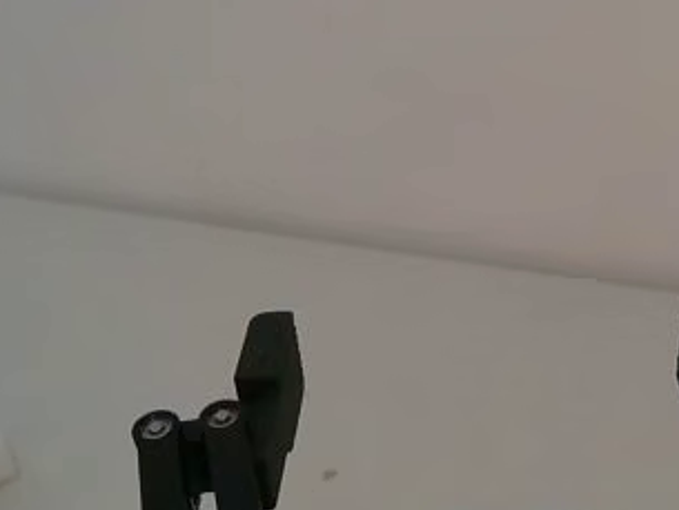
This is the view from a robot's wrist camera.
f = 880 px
Question: So how far away from us is pixel (626, 83) in this picture?
Answer: 444mm.

Question: So how far away from us is pixel (145, 14) in this picture?
Answer: 526mm.

Question: So how far away from us is pixel (633, 324) in this picture?
Answer: 466mm.

Question: So how far away from us is pixel (326, 462) in this picture?
Answer: 397mm.

Question: So how far away from us is pixel (161, 23) in this picture?
Answer: 526mm.

Question: So how far away from us is pixel (279, 59) in this picture?
Answer: 511mm.

